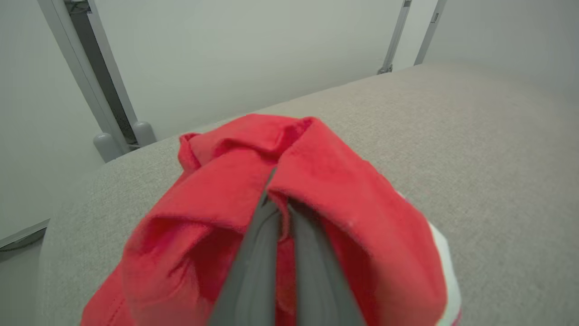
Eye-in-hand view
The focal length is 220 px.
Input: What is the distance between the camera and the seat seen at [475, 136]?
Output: Approx. 291 mm.
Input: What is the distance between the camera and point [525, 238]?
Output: Approx. 179 mm.
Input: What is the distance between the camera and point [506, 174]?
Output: Approx. 237 mm.
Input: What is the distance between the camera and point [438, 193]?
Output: Approx. 213 mm.
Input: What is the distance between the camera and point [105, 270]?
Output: Approx. 165 mm.
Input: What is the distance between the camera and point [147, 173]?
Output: Approx. 244 mm.
